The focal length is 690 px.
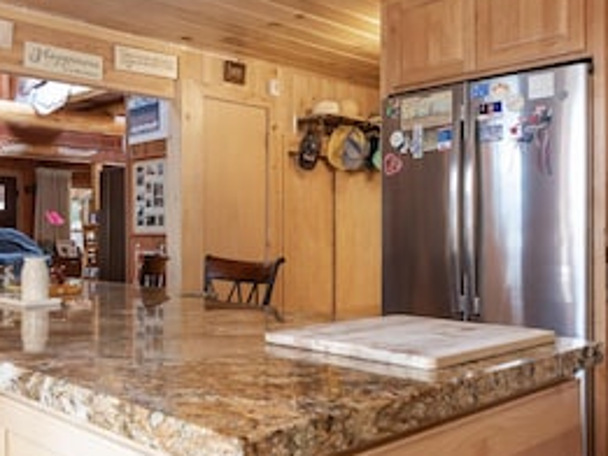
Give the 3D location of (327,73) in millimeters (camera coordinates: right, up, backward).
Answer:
(142, 1155, -5128)

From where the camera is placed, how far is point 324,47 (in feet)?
14.7

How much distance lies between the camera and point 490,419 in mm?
1077

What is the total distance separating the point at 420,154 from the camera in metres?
3.11

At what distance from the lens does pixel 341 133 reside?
16.6 feet

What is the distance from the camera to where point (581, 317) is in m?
2.69

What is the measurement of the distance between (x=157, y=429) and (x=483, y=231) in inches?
92.5

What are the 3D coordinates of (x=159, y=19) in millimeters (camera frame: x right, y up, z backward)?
(-810, 1156, -3676)

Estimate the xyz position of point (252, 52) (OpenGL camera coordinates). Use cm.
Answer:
(-36, 115, -444)

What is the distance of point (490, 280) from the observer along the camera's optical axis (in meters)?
2.88

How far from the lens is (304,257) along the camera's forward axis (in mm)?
4885

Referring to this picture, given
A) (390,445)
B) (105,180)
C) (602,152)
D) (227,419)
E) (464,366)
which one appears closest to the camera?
(227,419)

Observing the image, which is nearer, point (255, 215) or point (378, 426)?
point (378, 426)

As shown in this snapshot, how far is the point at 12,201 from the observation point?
10087mm

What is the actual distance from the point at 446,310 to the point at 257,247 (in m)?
1.82

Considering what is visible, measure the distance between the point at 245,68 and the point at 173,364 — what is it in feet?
12.3

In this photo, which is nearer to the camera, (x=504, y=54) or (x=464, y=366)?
(x=464, y=366)

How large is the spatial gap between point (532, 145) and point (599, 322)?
696mm

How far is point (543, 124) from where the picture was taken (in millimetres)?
2772

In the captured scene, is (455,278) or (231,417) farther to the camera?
(455,278)

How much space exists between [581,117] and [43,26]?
8.52ft

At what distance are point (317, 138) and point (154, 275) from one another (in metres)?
2.06

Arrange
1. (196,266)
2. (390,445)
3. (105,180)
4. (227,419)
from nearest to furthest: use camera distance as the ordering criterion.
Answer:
(227,419), (390,445), (196,266), (105,180)
